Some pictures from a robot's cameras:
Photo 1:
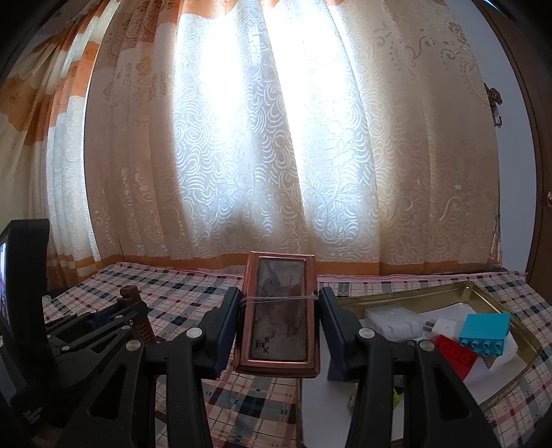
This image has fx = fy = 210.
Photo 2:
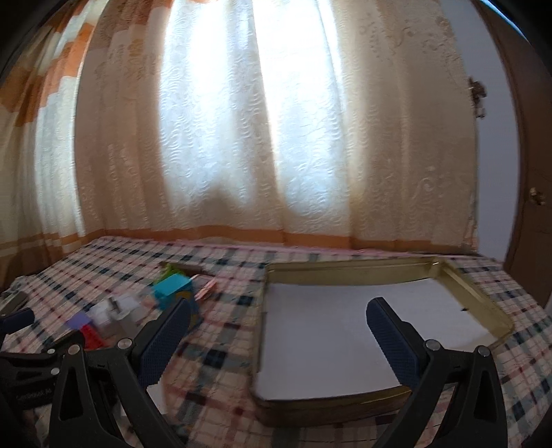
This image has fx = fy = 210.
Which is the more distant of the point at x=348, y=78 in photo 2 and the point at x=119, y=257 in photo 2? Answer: point at x=119, y=257 in photo 2
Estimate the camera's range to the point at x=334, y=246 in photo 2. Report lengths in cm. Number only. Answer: 44.3
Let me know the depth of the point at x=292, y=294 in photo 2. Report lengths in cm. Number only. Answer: 28.1
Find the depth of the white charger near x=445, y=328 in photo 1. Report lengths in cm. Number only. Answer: 18.7
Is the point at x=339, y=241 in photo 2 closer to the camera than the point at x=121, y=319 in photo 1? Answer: Nope.
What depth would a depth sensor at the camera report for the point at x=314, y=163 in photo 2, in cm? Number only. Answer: 37.9
